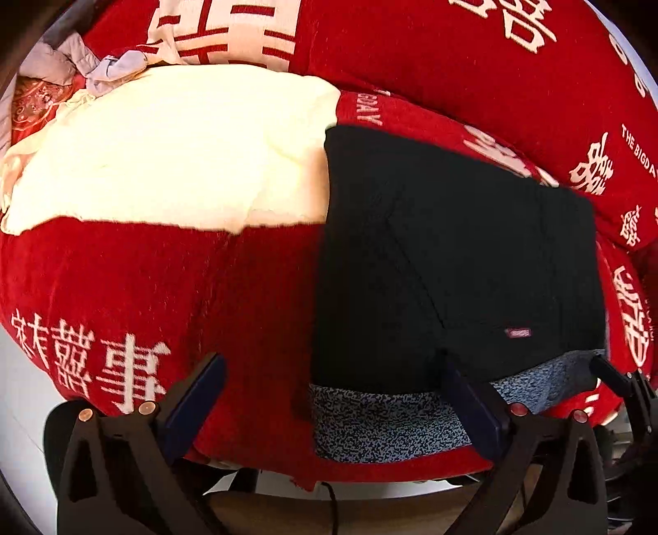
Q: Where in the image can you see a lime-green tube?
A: I can't find the lime-green tube in this picture.
